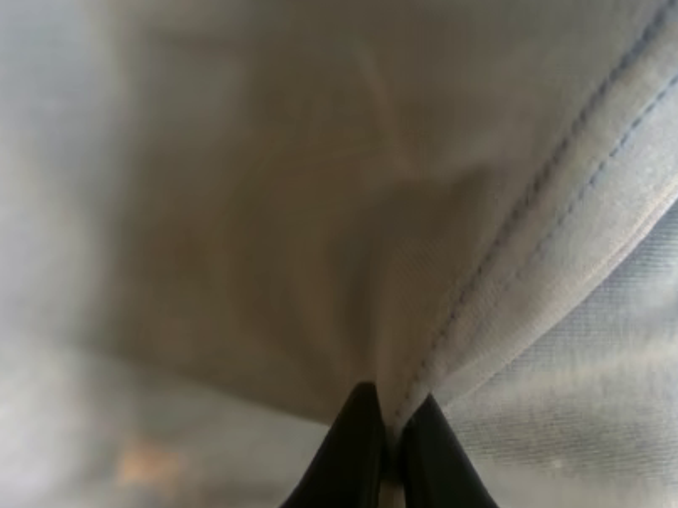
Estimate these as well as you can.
The gap between the jaw tips and the gray garment at (283, 157) is about 48 millimetres.
